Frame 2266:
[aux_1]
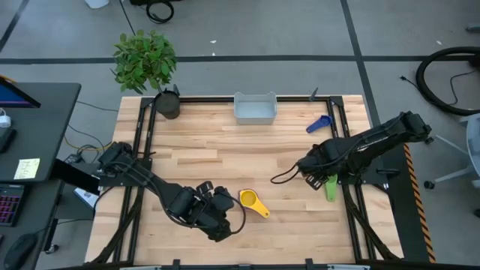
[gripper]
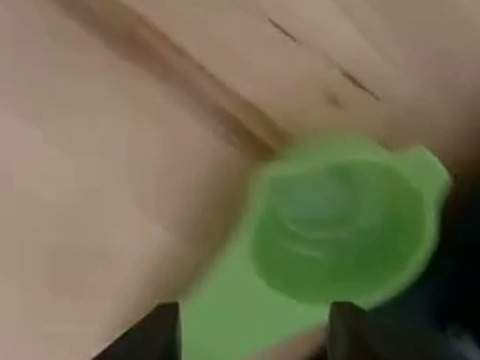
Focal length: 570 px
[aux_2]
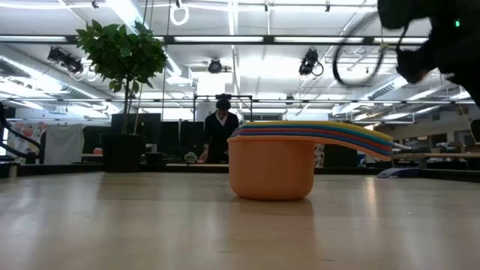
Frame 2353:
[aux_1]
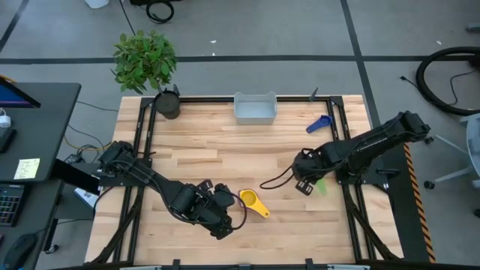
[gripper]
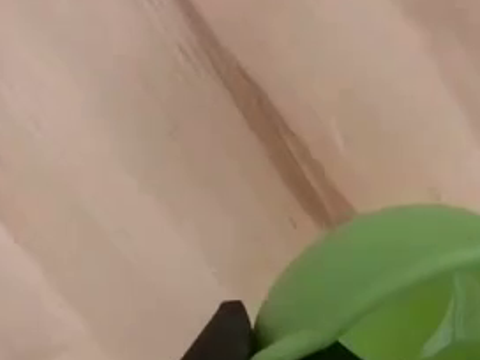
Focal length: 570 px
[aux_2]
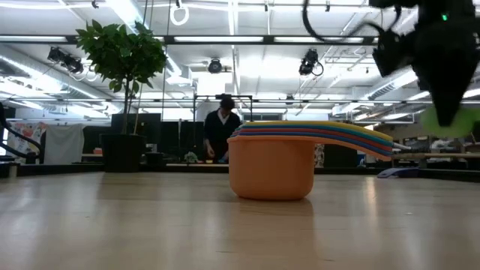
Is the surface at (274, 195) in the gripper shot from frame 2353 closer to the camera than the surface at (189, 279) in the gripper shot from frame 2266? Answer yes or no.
yes
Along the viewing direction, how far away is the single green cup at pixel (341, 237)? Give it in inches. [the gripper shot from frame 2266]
8.1 in
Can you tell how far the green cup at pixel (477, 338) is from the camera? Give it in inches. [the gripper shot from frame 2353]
4.9 in
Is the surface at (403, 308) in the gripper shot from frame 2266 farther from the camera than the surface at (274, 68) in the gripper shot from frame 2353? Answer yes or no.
yes
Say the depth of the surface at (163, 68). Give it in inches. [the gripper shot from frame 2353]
6.8 in
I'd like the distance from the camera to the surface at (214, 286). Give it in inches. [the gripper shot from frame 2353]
7.4 in
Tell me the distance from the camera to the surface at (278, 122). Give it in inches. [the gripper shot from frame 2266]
7.7 in
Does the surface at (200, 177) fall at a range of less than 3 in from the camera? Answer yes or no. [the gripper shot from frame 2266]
no
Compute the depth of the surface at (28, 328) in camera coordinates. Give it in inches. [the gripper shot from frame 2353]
7.6 in
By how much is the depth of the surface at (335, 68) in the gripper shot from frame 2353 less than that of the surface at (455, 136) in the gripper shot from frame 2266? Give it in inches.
1.5 in
